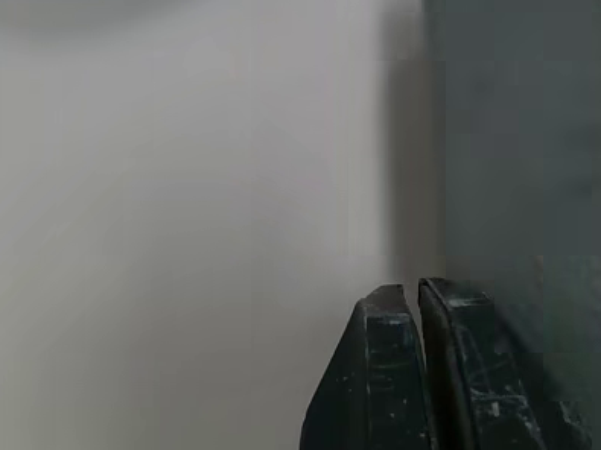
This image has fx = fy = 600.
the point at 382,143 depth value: 148 mm
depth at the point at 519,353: 74 mm
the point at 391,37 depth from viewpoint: 156 mm
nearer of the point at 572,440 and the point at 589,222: the point at 572,440
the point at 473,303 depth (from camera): 85 mm
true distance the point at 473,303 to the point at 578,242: 19 mm
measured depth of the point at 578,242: 88 mm
